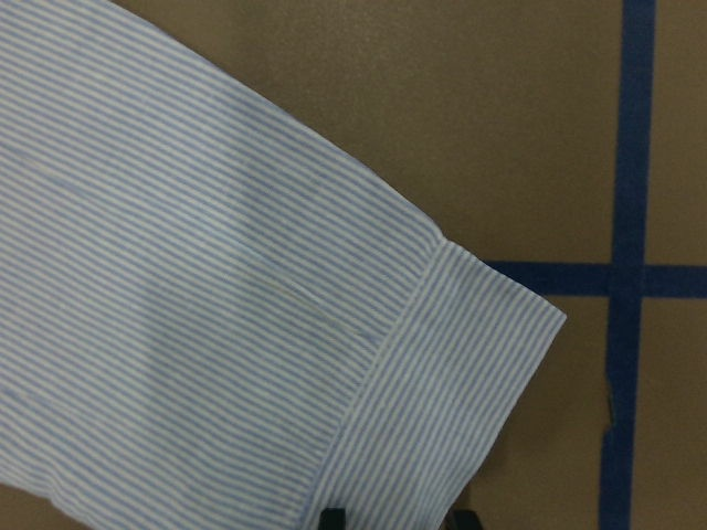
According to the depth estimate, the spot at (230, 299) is 6.0 in from the camera.
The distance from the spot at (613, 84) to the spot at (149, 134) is 5.5 in.
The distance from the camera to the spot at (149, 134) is 6.0 in.
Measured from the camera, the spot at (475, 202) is 6.0 in away.
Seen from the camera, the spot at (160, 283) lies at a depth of 6.0 in.
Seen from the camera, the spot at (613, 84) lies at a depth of 6.0 in.
